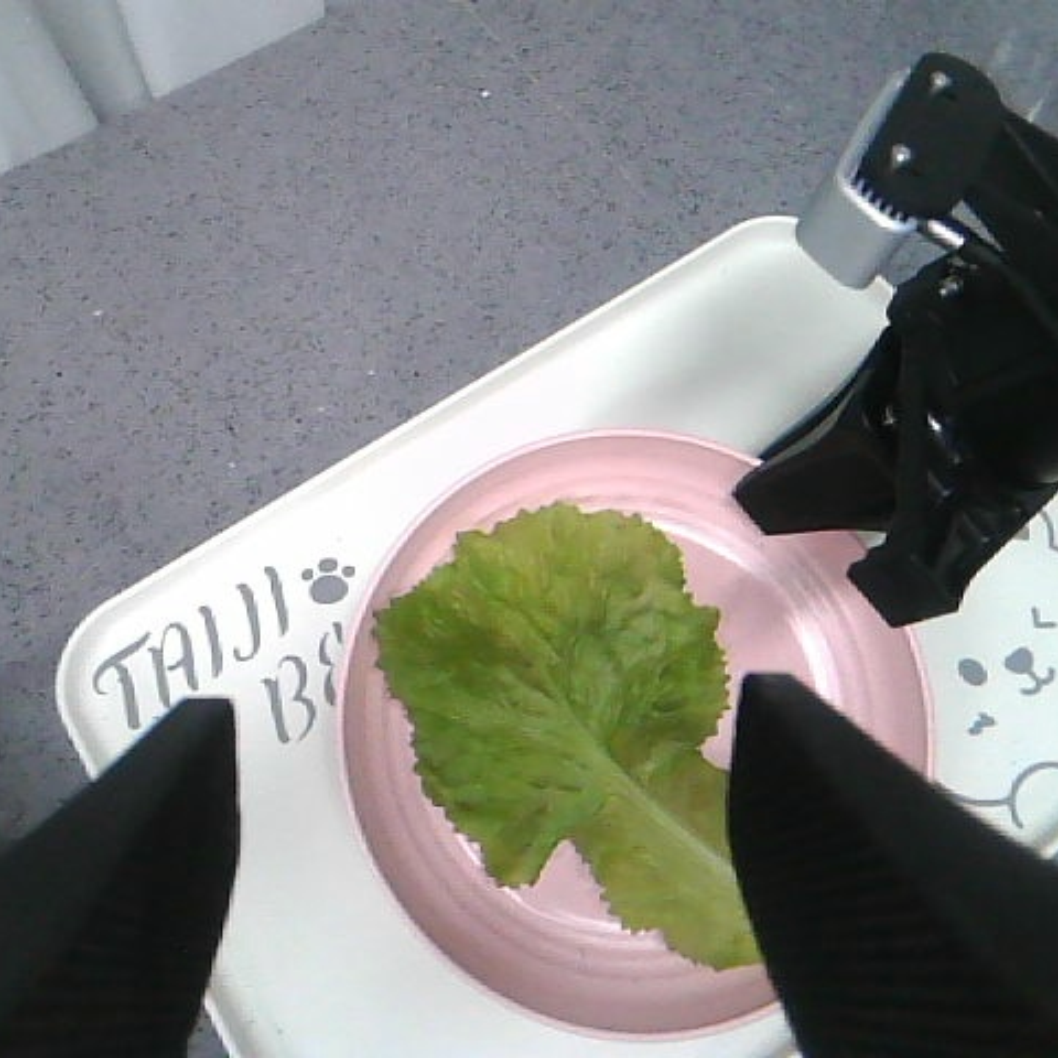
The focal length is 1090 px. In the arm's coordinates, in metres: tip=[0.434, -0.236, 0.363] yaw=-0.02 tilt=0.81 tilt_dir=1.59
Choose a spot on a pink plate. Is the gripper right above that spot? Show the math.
Pink plate: pixel (541, 946)
Going straight down, the gripper lands at: (494, 911)
Error right in the picture ≈ 0.016 m
Error up in the picture ≈ -0.012 m
Picture right, in the arm's axes = (cos(yaw), sin(yaw)) = (cos(-0.02), sin(-0.02)) = (1.000, -0.020)
Picture up, in the arm's axes = (-sin(yaw), cos(yaw)) = (0.020, 1.000)
Move = error right × picture right + error up × picture up = 0.016 × (1.000, -0.020) + (-0.012) × (0.020, 1.000) = (0.016, -0.012) m
New position = tip + move = (0.434, -0.236) + (0.016, -0.012) = (0.450, -0.248) m
Distance to move = √(0.016² + (-0.012)²) = 0.02000 m
Lined up (within 0.02 m)? 0.02000 ≥ 0.02, so no
